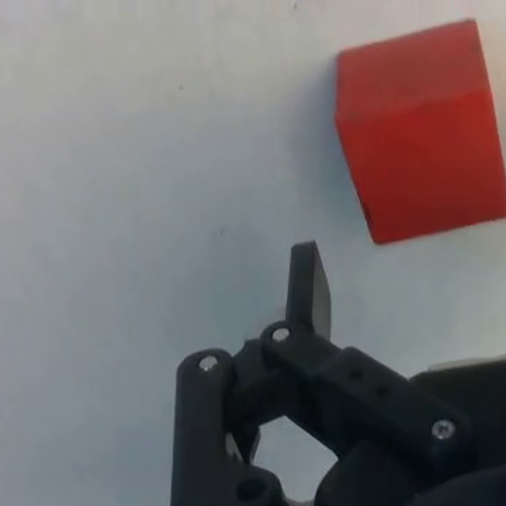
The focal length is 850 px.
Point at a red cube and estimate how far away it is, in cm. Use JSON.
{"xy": [415, 111], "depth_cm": 26.1}
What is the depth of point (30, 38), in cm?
29.7
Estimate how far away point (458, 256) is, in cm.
35.9
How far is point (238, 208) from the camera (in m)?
0.34
